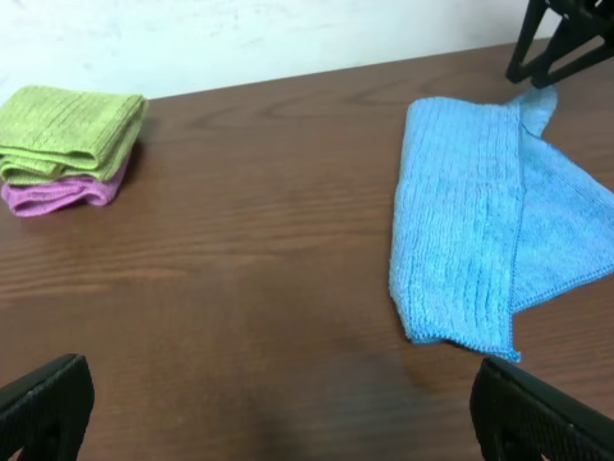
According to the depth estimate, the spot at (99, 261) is 0.34 metres from the camera.
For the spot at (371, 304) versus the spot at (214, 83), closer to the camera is the spot at (371, 304).
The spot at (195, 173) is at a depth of 0.43 metres.
